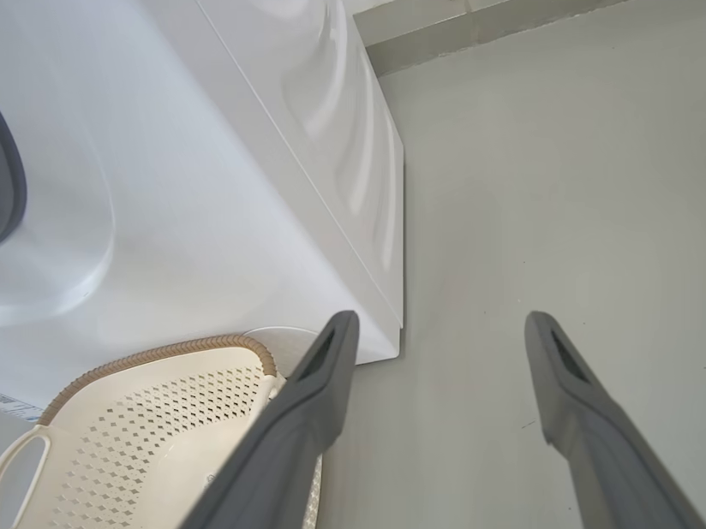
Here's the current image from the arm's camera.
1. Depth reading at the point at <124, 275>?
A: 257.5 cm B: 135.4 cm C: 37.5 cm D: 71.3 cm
C
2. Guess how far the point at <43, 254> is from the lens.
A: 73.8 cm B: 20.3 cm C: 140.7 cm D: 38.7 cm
D
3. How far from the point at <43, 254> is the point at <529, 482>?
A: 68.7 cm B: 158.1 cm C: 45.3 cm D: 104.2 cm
C
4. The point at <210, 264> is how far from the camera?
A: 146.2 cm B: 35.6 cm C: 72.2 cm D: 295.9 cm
B
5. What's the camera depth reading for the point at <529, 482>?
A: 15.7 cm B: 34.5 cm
B
